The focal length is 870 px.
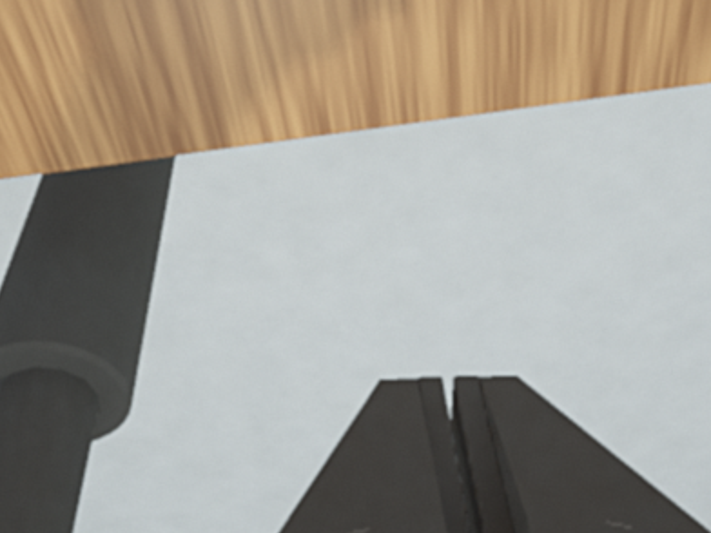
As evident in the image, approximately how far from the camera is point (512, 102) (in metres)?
0.393

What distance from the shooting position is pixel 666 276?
4.478 feet

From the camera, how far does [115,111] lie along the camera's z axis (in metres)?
0.384

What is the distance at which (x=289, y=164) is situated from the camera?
46.37 inches

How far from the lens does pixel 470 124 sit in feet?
3.777

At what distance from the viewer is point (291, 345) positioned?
4.666 feet

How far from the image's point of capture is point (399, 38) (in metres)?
0.368

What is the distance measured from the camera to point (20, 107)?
379 millimetres

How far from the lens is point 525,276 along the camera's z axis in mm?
1347
